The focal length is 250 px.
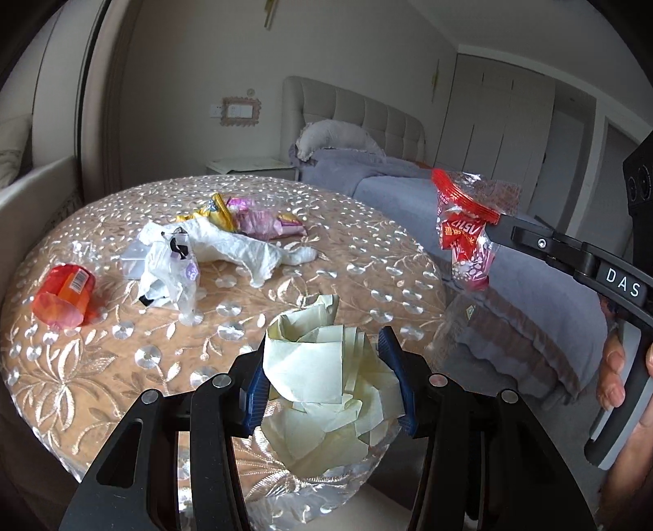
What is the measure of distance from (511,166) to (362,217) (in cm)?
314.3

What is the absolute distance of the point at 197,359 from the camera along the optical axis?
17.3 centimetres

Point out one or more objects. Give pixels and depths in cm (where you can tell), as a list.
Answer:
- white plastic bag [171, 265]: 18.6 cm
- orange cup [63, 296]
- white tissue [249, 249]: 24.7 cm
- round table [81, 367]

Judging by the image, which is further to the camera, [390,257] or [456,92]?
[456,92]

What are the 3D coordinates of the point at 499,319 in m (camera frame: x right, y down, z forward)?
(0.659, 0.176, 0.792)

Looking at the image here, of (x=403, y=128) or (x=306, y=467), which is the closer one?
(x=306, y=467)

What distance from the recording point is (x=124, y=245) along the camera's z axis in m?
0.28

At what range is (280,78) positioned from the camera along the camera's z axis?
4.220ft

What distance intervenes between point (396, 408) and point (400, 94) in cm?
278.6

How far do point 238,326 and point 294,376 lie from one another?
152 millimetres

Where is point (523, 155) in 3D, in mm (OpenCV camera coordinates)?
(2434, -1470, 2145)

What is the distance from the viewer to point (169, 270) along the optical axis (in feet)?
0.61

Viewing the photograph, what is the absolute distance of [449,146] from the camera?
2897mm

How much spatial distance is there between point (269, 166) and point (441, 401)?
4.774ft

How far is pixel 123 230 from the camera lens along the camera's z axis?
0.31 meters

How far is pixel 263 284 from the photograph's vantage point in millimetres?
268

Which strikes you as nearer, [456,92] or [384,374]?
[384,374]

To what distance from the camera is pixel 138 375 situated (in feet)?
0.47
